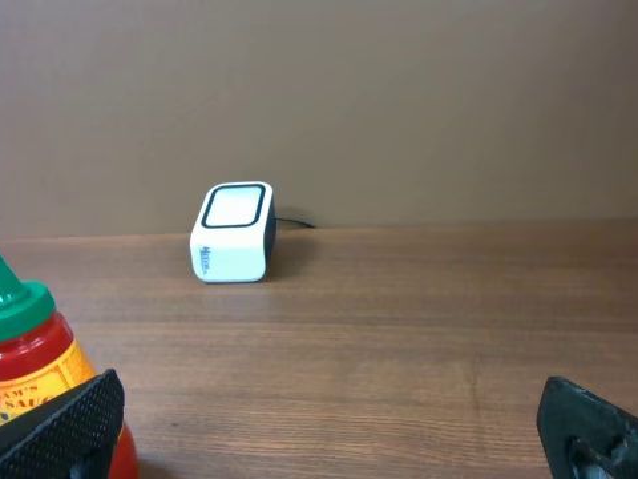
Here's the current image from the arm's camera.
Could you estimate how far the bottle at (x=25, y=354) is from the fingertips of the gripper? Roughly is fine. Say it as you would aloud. Nineteen centimetres
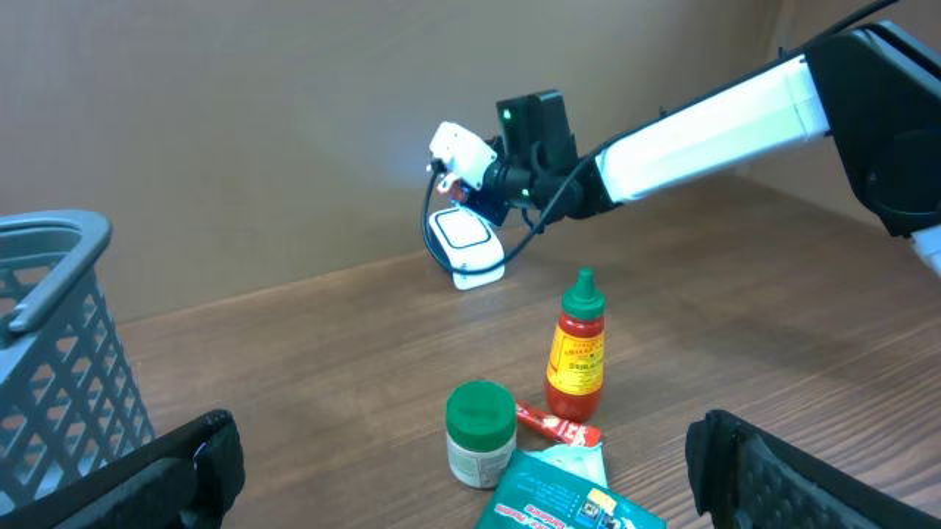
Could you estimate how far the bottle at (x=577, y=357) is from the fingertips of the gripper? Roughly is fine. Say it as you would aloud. Thirty-nine centimetres
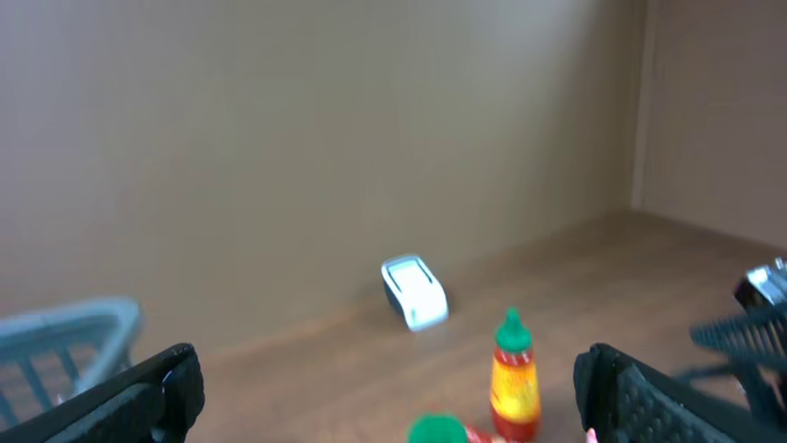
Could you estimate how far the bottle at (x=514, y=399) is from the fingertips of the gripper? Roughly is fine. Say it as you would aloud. Forty-four centimetres
